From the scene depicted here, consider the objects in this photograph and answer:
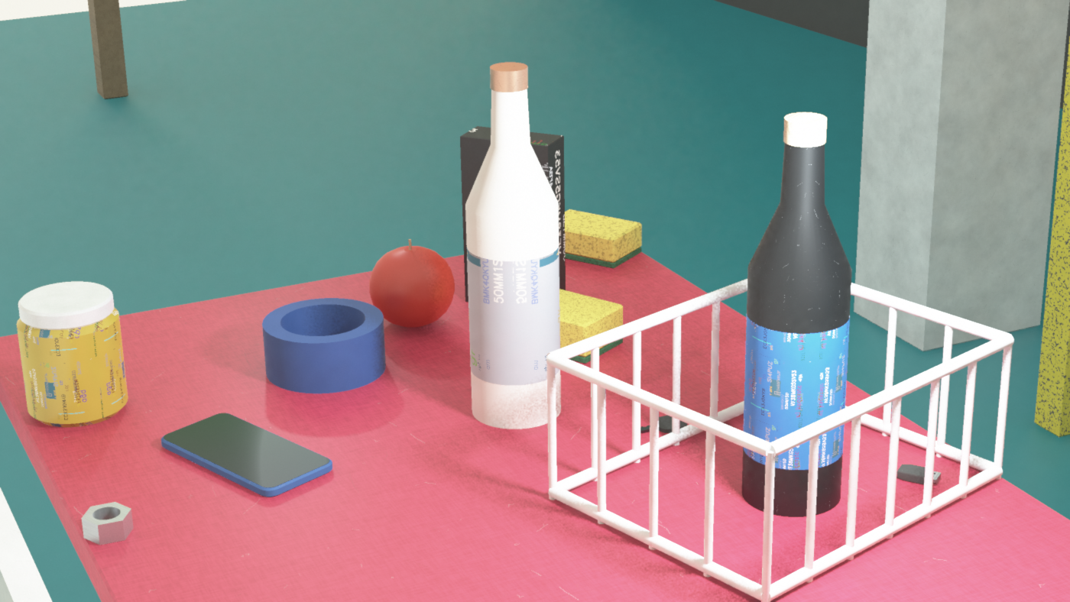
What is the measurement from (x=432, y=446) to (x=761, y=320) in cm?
31.9

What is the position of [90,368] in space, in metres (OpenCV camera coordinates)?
(-0.372, 0.057, 1.535)

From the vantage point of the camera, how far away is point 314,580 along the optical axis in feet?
4.294

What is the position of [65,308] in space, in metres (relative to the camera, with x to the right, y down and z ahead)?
(-0.391, 0.006, 1.525)

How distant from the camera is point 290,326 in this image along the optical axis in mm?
1666

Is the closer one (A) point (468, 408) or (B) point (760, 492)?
(B) point (760, 492)

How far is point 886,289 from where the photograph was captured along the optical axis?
10.713 ft

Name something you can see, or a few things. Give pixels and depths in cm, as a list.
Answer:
- bottle (797,331): 132.8 cm

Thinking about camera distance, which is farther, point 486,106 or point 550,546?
point 486,106

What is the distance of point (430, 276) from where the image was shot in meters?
1.711

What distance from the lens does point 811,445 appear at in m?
1.256

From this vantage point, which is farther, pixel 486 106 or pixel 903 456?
pixel 486 106

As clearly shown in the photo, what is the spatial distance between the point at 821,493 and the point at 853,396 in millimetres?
221

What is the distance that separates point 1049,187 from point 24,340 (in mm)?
2145

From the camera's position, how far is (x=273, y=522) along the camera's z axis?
1.391m

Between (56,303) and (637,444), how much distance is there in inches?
19.67

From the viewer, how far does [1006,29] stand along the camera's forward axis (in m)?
3.045

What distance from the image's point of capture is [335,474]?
1463mm
